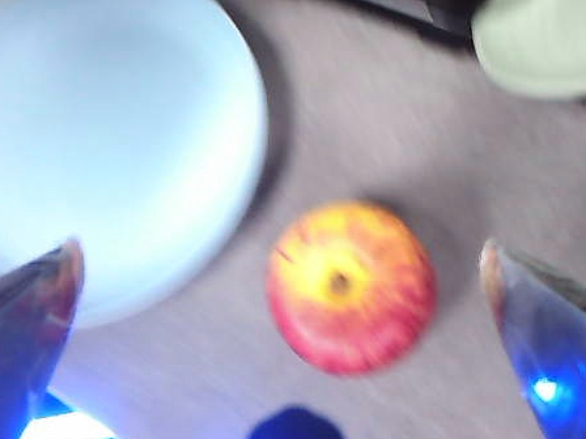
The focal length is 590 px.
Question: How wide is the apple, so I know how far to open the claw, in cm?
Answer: Around 6.5 centimetres, I'd say.

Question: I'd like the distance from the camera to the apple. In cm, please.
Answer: Looks like 22.9 centimetres.

